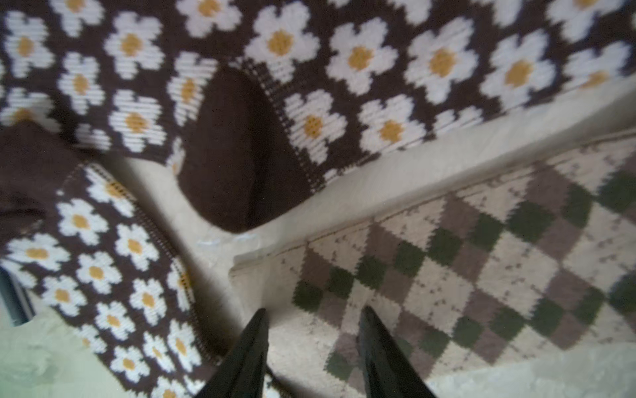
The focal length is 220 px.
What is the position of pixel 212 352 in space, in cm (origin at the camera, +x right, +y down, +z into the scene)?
(-5.0, 7.1, 11.1)

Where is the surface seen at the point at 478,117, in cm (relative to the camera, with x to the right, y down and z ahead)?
(5.5, -2.5, 7.4)

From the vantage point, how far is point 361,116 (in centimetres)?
7.6

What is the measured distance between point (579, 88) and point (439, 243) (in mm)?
65

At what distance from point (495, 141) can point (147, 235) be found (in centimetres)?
14.4

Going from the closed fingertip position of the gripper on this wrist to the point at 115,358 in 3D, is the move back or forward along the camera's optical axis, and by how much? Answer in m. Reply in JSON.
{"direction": "forward", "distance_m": 0.024}

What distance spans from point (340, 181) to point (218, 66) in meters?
0.057

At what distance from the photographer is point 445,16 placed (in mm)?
68

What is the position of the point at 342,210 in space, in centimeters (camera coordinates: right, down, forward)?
(1.1, 0.5, 9.1)

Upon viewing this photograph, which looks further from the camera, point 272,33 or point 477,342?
point 477,342

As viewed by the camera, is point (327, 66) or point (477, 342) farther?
point (477, 342)

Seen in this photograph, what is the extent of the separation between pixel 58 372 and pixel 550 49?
0.883ft

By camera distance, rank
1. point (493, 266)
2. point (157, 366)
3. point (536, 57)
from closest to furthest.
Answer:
1. point (536, 57)
2. point (493, 266)
3. point (157, 366)

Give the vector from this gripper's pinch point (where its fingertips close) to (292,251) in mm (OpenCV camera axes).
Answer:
(-10, -29, 2)

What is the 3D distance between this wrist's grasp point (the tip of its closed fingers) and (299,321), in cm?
1.2

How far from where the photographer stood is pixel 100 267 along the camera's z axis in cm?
10.7

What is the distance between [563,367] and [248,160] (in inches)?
6.08

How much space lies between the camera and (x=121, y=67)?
0.270 ft

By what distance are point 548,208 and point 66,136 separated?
7.40 inches

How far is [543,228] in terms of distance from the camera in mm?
83

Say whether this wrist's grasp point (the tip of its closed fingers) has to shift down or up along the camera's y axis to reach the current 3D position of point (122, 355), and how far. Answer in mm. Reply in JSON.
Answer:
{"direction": "down", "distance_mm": 28}

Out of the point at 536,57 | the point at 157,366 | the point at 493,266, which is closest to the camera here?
the point at 536,57

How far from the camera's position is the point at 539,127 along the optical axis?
3.03 inches

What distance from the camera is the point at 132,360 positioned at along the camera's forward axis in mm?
118

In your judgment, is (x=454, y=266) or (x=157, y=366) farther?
(x=157, y=366)

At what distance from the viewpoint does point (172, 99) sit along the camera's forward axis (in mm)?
81

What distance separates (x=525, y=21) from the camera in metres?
0.067
